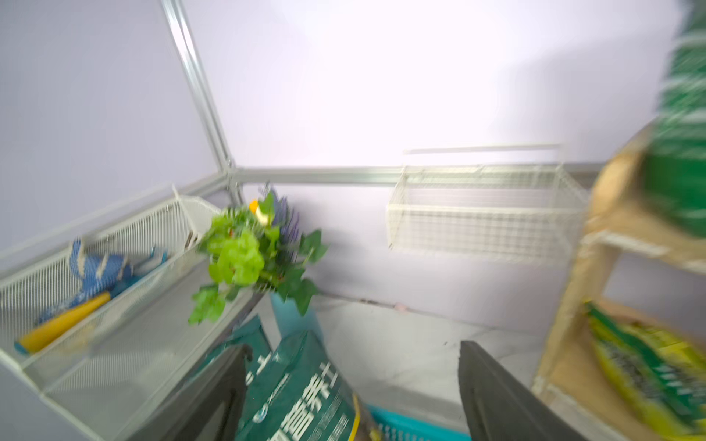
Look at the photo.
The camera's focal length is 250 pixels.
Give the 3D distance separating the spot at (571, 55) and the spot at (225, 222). 62.6 cm
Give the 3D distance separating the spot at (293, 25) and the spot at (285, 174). 29.1 cm
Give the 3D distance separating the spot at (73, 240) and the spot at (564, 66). 82.9 cm
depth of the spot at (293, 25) 48.3 cm
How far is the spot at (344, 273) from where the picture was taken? 72.7 cm
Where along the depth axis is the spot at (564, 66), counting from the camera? 37.5 cm
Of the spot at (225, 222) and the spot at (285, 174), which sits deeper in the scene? The spot at (285, 174)
